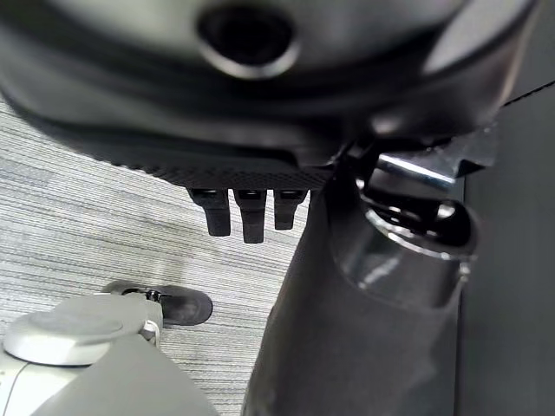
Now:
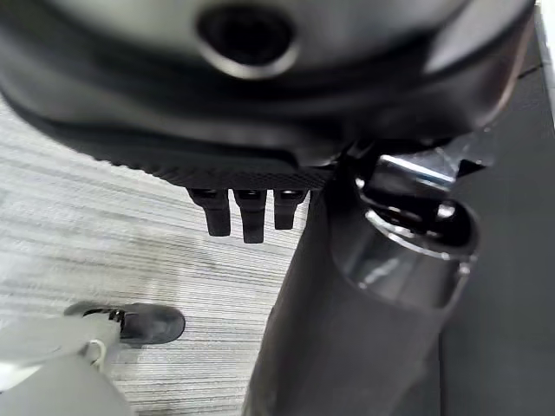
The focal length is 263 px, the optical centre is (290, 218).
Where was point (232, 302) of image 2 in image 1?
[257, 290]
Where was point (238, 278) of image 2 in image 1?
[262, 268]
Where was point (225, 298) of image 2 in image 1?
[250, 286]
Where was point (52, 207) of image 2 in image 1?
[94, 189]
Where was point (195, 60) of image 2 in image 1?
on the gripper
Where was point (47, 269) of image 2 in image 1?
[88, 248]
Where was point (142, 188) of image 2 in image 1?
hidden
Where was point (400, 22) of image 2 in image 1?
on the gripper
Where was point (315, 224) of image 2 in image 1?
on the gripper
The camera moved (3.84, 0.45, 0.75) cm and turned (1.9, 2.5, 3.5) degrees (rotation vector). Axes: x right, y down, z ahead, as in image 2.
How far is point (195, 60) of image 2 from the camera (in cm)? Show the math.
In image 1: it moves with the camera, so can't triangulate
Estimated depth ≈ 4.6 cm
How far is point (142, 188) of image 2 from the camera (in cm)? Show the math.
In image 1: hidden, so can't triangulate
Estimated depth ≈ 56.2 cm
